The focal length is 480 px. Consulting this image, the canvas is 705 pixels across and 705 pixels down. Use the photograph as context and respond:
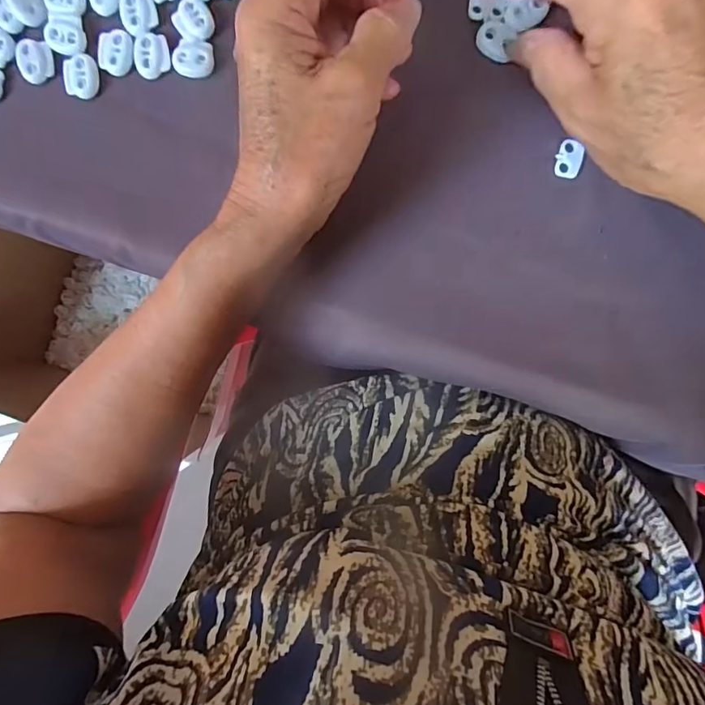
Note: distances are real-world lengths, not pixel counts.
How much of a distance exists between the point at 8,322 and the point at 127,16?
0.589m

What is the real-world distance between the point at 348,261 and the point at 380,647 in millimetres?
187

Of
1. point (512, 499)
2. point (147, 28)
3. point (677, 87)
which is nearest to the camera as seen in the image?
point (677, 87)

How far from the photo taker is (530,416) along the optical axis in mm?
280

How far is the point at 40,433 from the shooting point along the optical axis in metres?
0.241

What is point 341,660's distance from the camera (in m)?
0.152

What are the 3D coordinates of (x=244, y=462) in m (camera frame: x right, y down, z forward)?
(-0.072, 0.074, 0.312)

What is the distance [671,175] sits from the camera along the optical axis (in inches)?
7.82

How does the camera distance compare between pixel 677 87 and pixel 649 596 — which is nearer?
pixel 677 87

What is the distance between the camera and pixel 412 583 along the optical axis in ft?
0.598

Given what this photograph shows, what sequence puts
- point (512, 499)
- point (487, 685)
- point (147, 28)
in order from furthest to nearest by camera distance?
point (147, 28)
point (512, 499)
point (487, 685)

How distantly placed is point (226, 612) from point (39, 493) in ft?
0.432

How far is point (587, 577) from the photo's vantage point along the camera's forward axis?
220 millimetres

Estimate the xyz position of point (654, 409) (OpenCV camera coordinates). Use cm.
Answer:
(16.5, 3.2, 26.6)

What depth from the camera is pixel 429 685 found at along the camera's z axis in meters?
0.151

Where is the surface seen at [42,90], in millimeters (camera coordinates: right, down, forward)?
(-176, -147, 277)

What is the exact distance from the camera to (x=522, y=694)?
6.13 inches

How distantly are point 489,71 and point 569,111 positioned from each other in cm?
6.1

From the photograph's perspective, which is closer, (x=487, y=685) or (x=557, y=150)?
(x=487, y=685)

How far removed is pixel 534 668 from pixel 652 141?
20.4 centimetres

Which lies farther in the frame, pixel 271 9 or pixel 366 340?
pixel 366 340

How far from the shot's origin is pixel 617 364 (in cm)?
26.2
